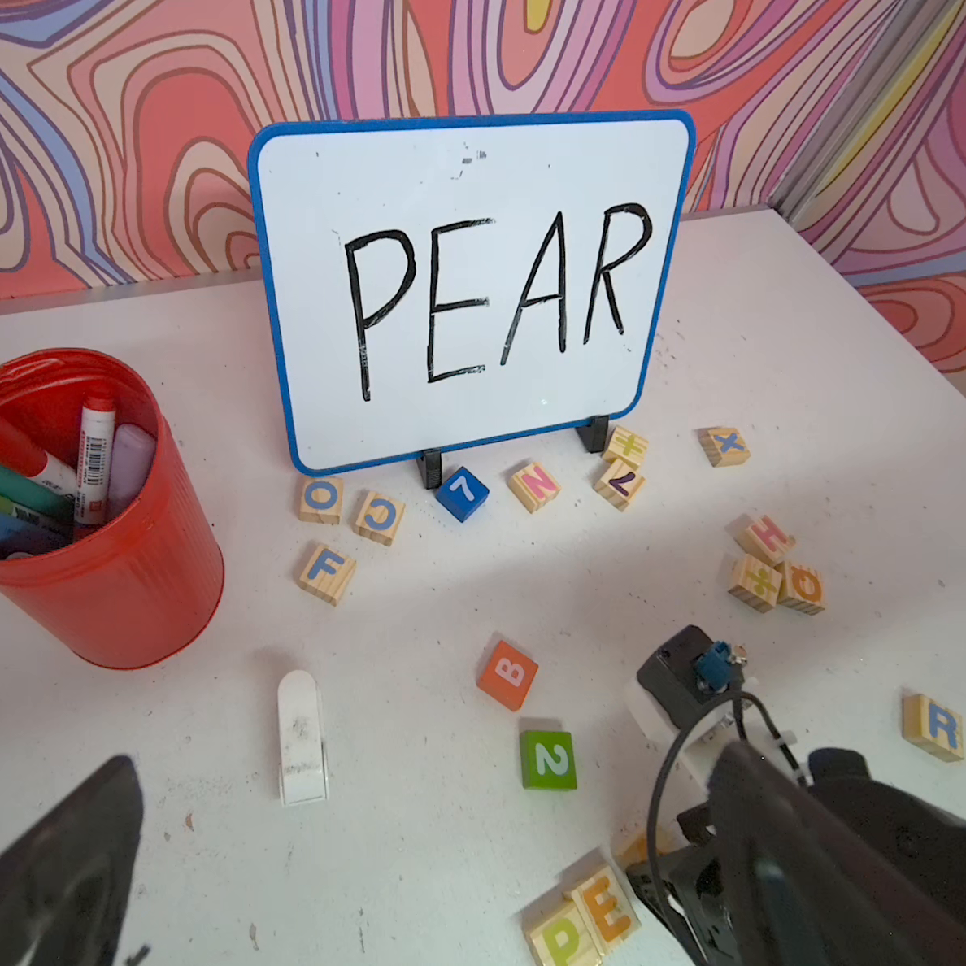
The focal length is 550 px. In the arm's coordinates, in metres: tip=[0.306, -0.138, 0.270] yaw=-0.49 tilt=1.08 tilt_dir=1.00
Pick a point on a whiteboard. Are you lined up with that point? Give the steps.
Whiteboard: pixel (466, 286)
Spot straight below the gripper: (336, 856)
Offset right in the picture ≈ 0.064 m
Offset up in the picture ≈ 0.304 m
Picture right, in the arm's axes = (cos(yaw), sin(yaw)) = (cos(-0.49), sin(-0.49)) = (0.882, -0.471)
Picture up, in the arm's axes = (-sin(yaw), cos(yaw)) = (0.471, 0.882)
Move = offset right × picture right + offset up × picture up = 0.064 × (0.882, -0.471) + 0.304 × (0.471, 0.882) = (0.200, 0.238) m
New position = tip + move = (0.306, -0.138) + (0.200, 0.238) = (0.506, 0.100) m
Distance to move = √(0.200² + 0.238²) = 0.311 m
Lined up (within 0.02 m)? 0.311 ≥ 0.02, so no
